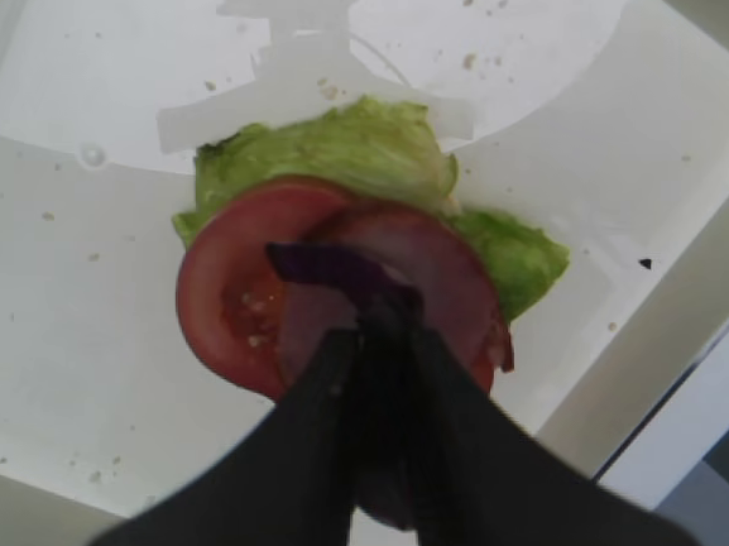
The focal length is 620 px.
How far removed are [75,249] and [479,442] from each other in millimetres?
145

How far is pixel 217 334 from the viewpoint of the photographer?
0.166 meters

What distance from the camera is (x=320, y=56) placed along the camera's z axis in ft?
0.534

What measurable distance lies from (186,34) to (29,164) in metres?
0.056

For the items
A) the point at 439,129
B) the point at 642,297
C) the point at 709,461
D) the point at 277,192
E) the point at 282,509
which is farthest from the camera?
the point at 709,461

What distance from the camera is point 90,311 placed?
0.191 m

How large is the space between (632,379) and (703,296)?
0.113 ft

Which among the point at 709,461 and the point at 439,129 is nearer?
the point at 439,129

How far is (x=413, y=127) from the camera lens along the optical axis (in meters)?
0.165

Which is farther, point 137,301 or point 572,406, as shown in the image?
point 572,406

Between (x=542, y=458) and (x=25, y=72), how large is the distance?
155 mm

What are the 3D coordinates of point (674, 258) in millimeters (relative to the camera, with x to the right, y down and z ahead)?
(100, -5, 200)

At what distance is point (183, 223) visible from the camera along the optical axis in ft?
0.573

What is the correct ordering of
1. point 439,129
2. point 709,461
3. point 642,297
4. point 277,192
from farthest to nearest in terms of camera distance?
point 709,461, point 642,297, point 439,129, point 277,192

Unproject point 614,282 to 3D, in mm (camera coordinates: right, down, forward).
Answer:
(82, 3, 202)

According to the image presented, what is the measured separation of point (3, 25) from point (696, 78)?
18.7 cm

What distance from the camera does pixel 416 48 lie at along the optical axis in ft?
0.538

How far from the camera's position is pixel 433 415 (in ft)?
0.284

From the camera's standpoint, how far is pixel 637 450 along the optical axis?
0.238 m

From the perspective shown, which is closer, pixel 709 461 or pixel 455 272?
pixel 455 272

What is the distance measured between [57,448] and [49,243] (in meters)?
0.074

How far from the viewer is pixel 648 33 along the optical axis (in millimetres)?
167

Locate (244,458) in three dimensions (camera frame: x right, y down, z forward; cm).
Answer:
(-1.4, 2.2, 7.7)
